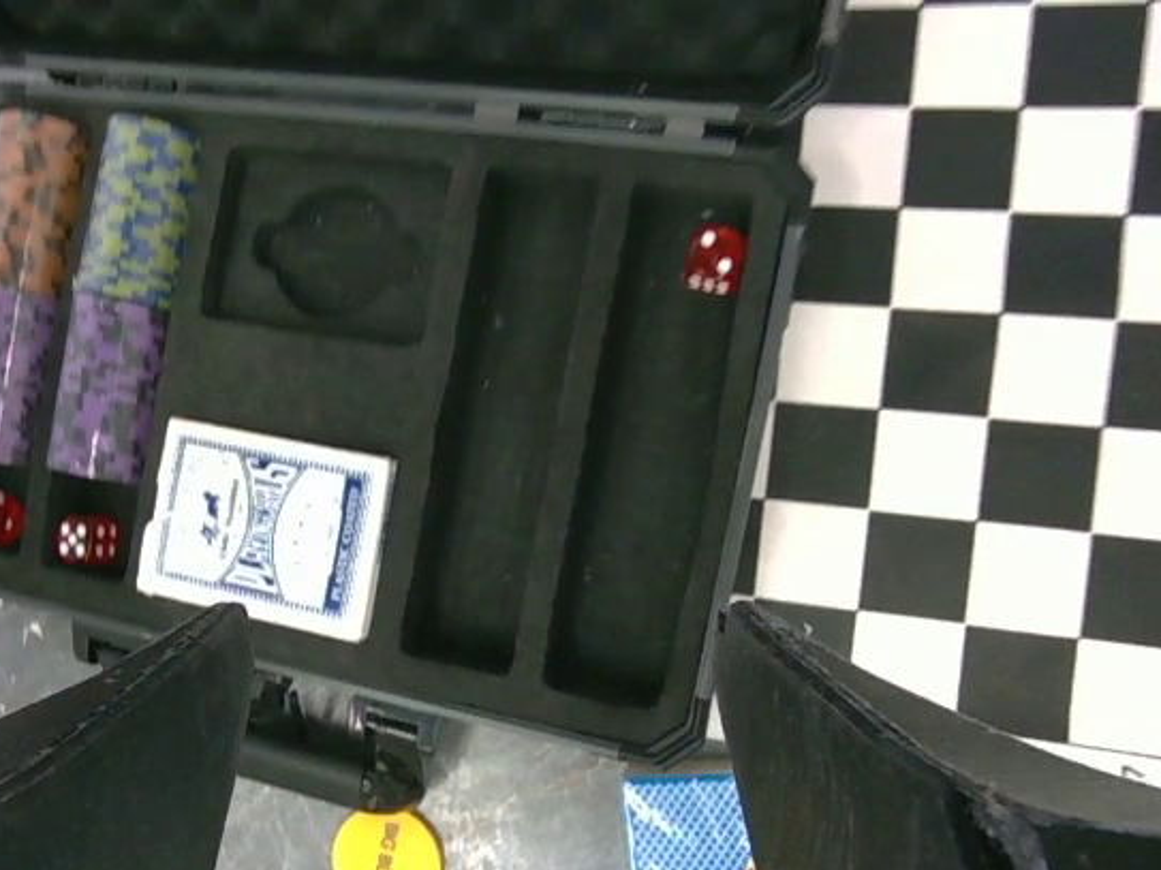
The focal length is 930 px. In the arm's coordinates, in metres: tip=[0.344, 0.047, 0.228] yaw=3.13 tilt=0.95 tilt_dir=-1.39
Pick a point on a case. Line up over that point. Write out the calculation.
Case: at (550, 129)
Spot straight below the gripper: (621, 584)
Offset right in the picture: about -0.021 m
Offset up in the picture: about 0.158 m
Picture right, in the arm's axes = (cos(yaw), sin(yaw)) = (cos(3.13), sin(3.13)) = (-1.000, 0.012)
Picture up, in the arm's axes = (-sin(yaw), cos(yaw)) = (-0.012, -1.000)
Move = offset right * picture right + offset up * picture up = -0.021 * (-1.000, 0.012) + 0.158 * (-0.012, -1.000) = (0.019, -0.158) m
Goal = tip + move = (0.344, 0.047) + (0.019, -0.158) = (0.363, -0.111) m
Length of the move = sqrt(0.019^2 + (-0.158)^2) = 0.159 m
Lined up to begin with (within 0.02 m)? 0.159 >= 0.02, so no
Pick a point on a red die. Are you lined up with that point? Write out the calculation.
Red die: at (719, 246)
Spot straight below the gripper: (621, 584)
Offset right in the picture: about 0.035 m
Offset up in the picture: about 0.114 m
Picture right, in the arm's axes = (cos(yaw), sin(yaw)) = (cos(3.13), sin(3.13)) = (-1.000, 0.012)
Picture up, in the arm's axes = (-sin(yaw), cos(yaw)) = (-0.012, -1.000)
Move = offset right * picture right + offset up * picture up = 0.035 * (-1.000, 0.012) + 0.114 * (-0.012, -1.000) = (-0.036, -0.114) m
Goal = tip + move = (0.344, 0.047) + (-0.036, -0.114) = (0.308, -0.067) m
Length of the move = sqrt((-0.036)^2 + (-0.114)^2) = 0.120 m
Lined up (within 0.02 m)? 0.120 >= 0.02, so no
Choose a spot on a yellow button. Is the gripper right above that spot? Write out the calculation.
Yellow button: at (385, 845)
Spot straight below the gripper: (621, 584)
Offset right in the picture: about -0.102 m
Offset up in the picture: about -0.110 m
Picture right, in the arm's axes = (cos(yaw), sin(yaw)) = (cos(3.13), sin(3.13)) = (-1.000, 0.012)
Picture up, in the arm's axes = (-sin(yaw), cos(yaw)) = (-0.012, -1.000)
Move = offset right * picture right + offset up * picture up = -0.102 * (-1.000, 0.012) + (-0.110) * (-0.012, -1.000) = (0.103, 0.109) m
Goal = tip + move = (0.344, 0.047) + (0.103, 0.109) = (0.447, 0.156) m
Length of the move = sqrt(0.103^2 + 0.109^2) = 0.150 m
Lined up (within 0.02 m)? 0.150 >= 0.02, so no
